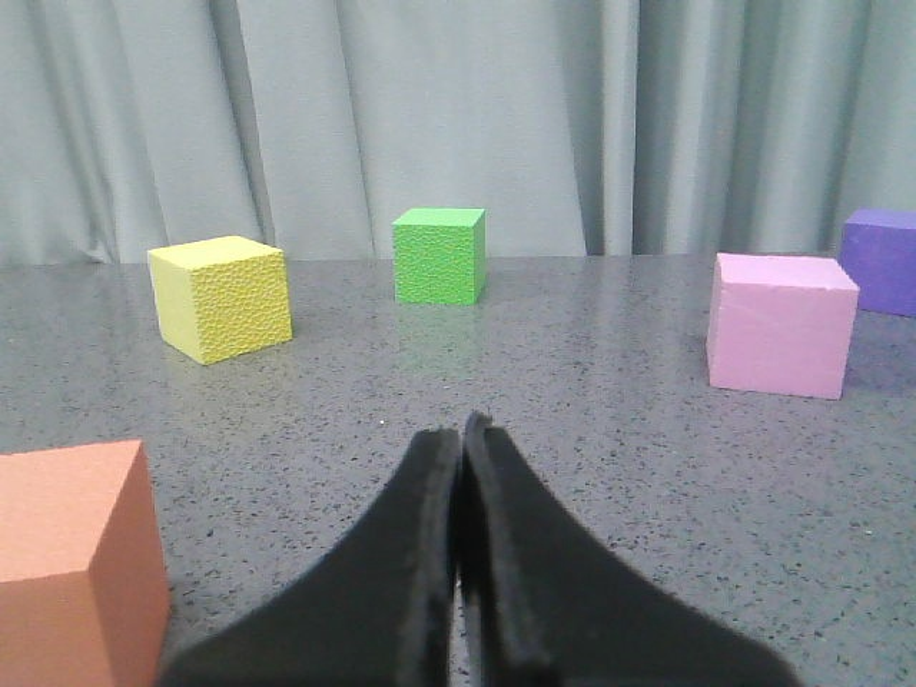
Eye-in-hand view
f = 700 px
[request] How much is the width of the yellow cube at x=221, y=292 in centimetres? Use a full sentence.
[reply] The estimated width of the yellow cube at x=221, y=292 is 8.1 centimetres.
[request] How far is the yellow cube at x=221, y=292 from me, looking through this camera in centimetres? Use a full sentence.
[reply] The distance between the lens and the yellow cube at x=221, y=292 is 41.3 centimetres.
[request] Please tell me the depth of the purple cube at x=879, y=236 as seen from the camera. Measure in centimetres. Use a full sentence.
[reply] From the lens, the purple cube at x=879, y=236 is about 47.3 centimetres away.
